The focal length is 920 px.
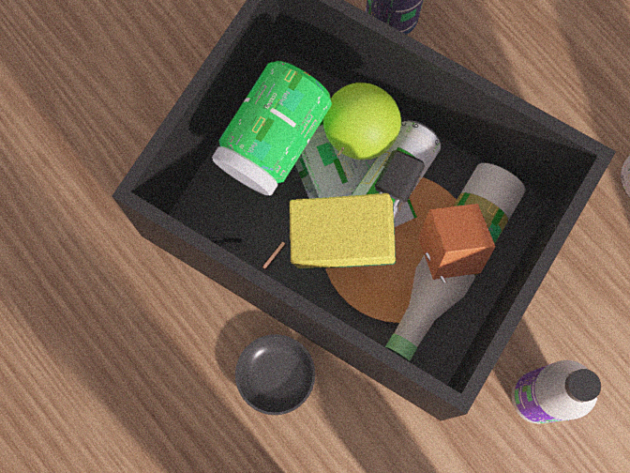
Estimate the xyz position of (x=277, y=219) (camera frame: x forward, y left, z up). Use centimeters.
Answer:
(107.1, 4.3, 2.0)

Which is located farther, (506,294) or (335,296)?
(335,296)

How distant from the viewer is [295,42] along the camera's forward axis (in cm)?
108.7

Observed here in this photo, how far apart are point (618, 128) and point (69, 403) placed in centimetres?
71.2

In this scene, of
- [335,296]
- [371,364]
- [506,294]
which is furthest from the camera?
[335,296]

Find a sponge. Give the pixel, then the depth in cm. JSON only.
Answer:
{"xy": [342, 232], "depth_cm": 91.9}

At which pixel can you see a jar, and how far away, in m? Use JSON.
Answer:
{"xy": [272, 127], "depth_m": 0.912}

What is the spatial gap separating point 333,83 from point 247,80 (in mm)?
111

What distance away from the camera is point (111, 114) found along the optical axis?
110.2 cm

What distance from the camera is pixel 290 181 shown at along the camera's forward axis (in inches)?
42.58

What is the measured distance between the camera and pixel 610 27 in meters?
1.13

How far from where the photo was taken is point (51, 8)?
44.62 inches

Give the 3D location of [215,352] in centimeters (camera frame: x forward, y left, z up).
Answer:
(103.7, 11.3, -13.1)

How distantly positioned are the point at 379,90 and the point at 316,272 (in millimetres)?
225

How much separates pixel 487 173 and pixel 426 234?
4.54 inches

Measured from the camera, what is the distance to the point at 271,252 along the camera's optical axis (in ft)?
3.48

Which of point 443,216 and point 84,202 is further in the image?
point 84,202

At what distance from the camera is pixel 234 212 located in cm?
107.2

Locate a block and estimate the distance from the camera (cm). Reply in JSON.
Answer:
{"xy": [456, 241], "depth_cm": 91.8}

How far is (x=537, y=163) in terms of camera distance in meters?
1.01
